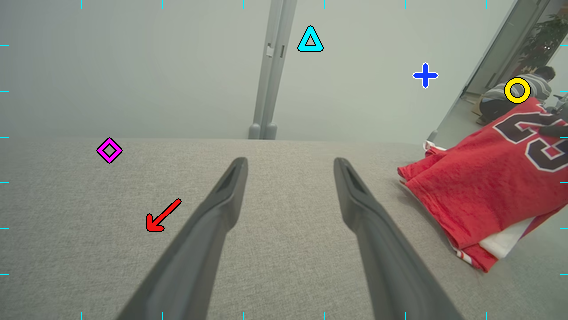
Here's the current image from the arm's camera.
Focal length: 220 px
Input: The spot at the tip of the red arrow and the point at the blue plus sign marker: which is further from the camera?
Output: the point at the blue plus sign marker
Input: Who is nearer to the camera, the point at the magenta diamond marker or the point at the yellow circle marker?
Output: the point at the magenta diamond marker
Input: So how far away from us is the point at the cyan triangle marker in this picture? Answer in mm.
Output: 625 mm
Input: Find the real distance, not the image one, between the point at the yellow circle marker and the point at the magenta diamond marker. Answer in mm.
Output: 2946 mm
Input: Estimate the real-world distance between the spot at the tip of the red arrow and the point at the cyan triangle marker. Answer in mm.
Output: 619 mm
